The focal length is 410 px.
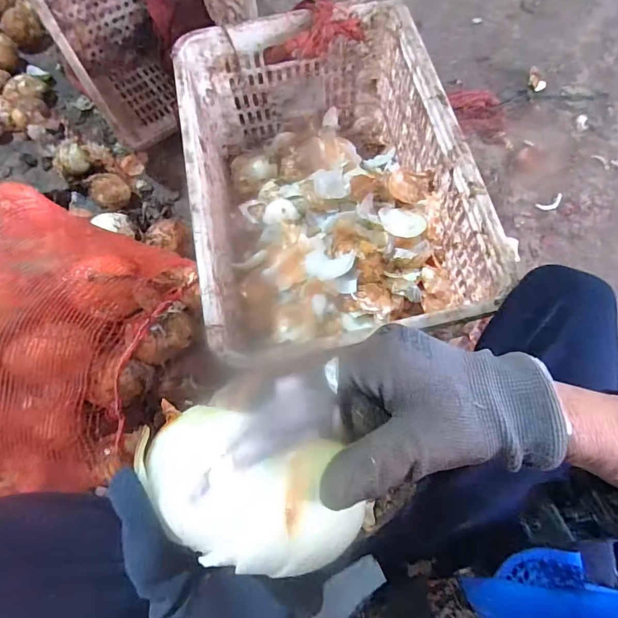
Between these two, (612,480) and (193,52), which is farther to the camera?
(193,52)

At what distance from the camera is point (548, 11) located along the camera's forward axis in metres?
0.954

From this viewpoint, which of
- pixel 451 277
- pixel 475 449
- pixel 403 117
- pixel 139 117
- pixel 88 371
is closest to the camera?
pixel 475 449

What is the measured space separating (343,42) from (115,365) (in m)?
0.613

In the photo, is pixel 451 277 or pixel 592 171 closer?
pixel 451 277

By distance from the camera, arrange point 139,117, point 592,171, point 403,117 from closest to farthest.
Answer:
1. point 403,117
2. point 592,171
3. point 139,117

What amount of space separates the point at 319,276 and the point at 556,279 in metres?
0.291

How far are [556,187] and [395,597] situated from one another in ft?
2.514

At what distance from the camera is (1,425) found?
0.505 metres

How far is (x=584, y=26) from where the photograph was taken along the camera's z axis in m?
0.941

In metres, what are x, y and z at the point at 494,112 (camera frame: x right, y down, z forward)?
(0.387, -0.411, 0.851)

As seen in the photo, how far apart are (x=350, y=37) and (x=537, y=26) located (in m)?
0.607

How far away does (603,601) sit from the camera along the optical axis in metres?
0.299

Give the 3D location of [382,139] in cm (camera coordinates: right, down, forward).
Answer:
(14.2, -32.8, 79.0)

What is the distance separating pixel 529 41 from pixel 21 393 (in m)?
1.196

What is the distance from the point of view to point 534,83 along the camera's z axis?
0.876m

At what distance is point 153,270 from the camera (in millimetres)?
582

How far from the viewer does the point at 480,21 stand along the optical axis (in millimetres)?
957

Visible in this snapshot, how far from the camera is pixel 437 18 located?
0.996 metres

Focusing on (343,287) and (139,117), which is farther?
(139,117)

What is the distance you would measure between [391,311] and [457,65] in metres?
0.715

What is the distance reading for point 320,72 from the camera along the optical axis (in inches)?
27.72

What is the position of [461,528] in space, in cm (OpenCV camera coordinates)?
(13.5, 19.4, 36.8)
